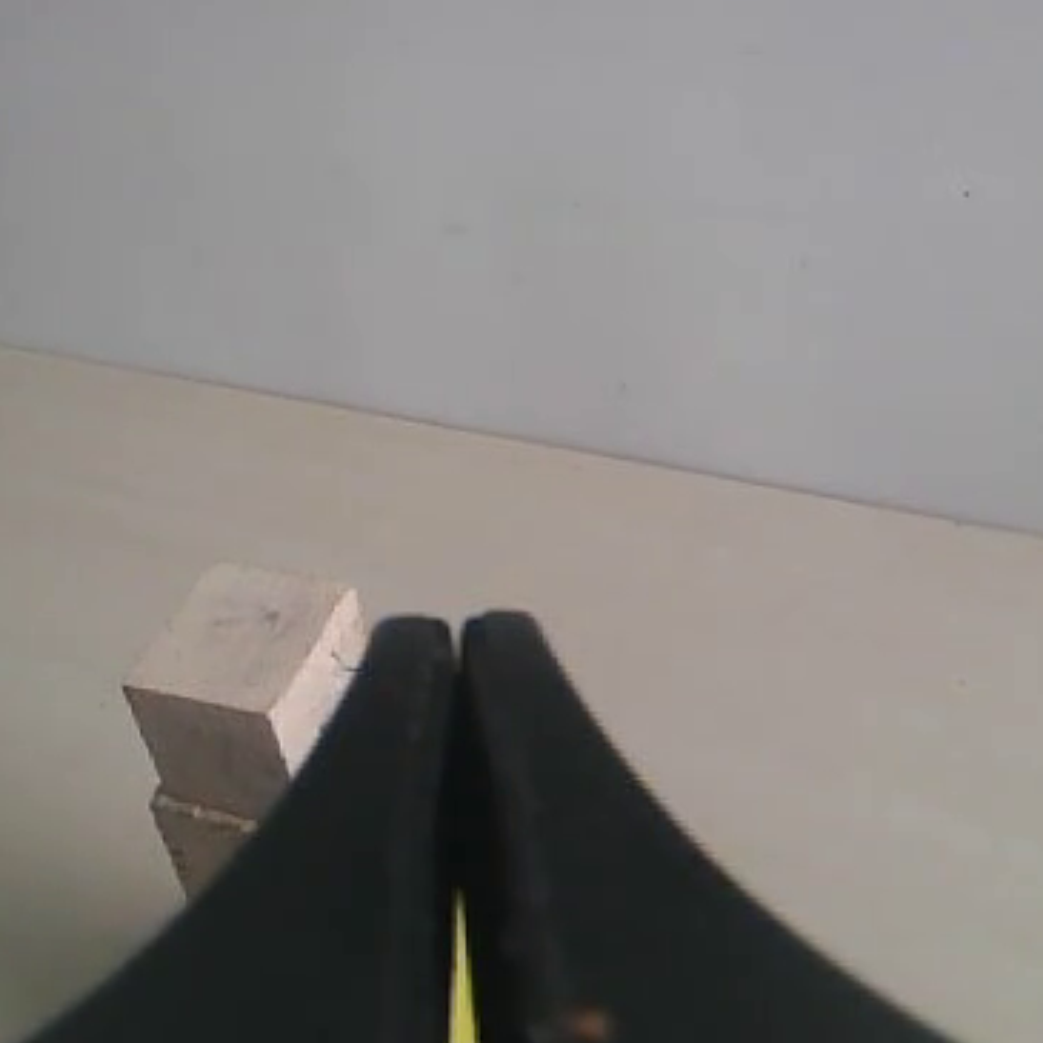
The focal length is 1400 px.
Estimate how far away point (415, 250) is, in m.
0.715
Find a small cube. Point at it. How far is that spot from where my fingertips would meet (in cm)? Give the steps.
Where the fingertips would meet: pixel (457, 725), depth ~ 12.0 cm
Small cube: pixel (235, 690), depth ~ 30.7 cm
Ahead = object depth - fingertip depth = 30.7 - 12.0 = 18.7 cm
Right of the fingertips ~ -4.6 cm
Down from the fingertips ~ 4.5 cm
Distance = sqrt(ahead**2 + right**2 + down**2) = sqrt(18.7**2 + (-4.6)**2 + 4.5**2) = 19.8 cm
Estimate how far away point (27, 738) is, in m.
0.632
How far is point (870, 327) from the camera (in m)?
0.615
